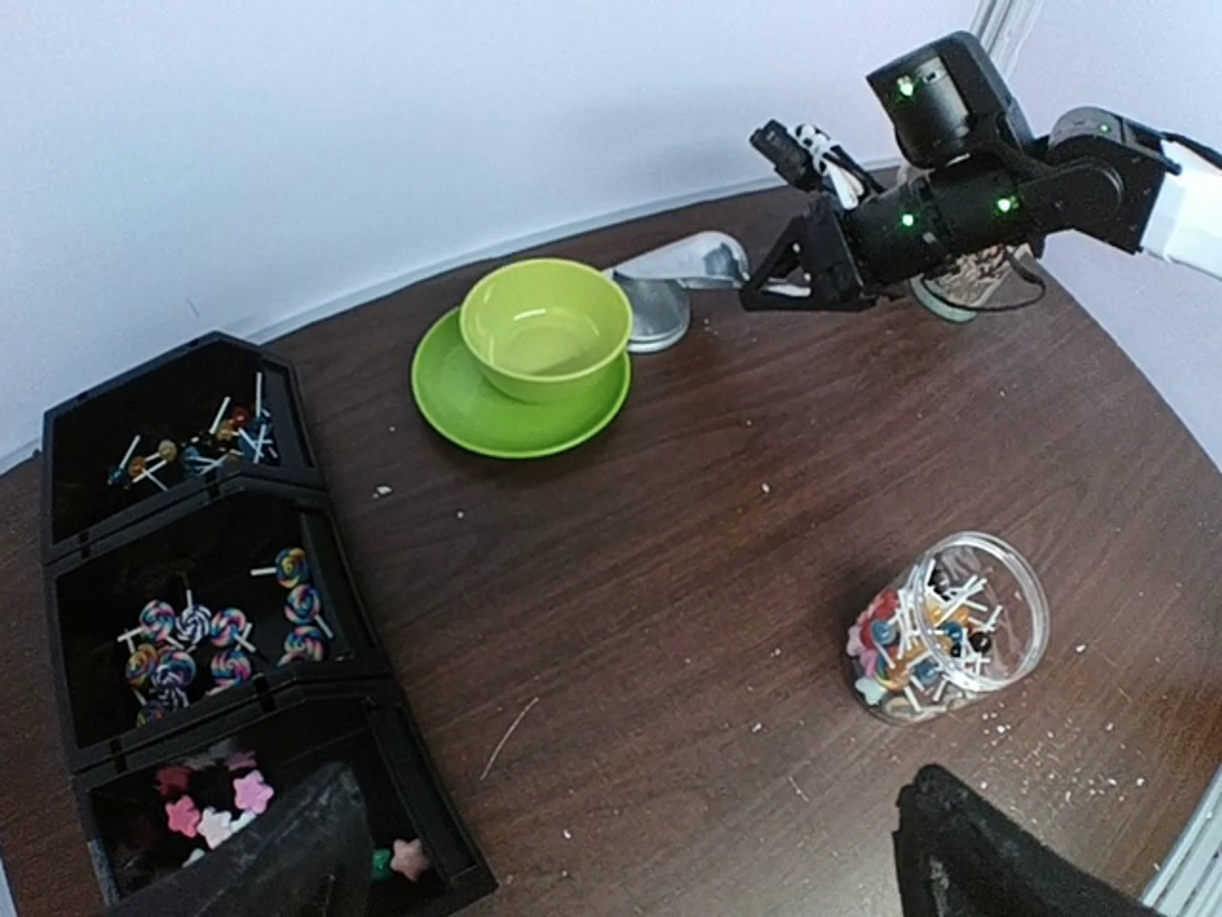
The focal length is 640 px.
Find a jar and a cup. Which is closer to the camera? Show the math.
Jar: pixel (957, 629), depth ≈ 32.5 cm
Cup: pixel (545, 323), depth ≈ 45.9 cm
Depths: 32.5 < 45.9
Closer: jar
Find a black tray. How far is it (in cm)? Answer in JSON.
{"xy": [222, 533], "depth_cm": 32.3}
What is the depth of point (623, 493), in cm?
41.3
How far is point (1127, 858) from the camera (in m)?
0.300
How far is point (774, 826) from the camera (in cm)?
31.4
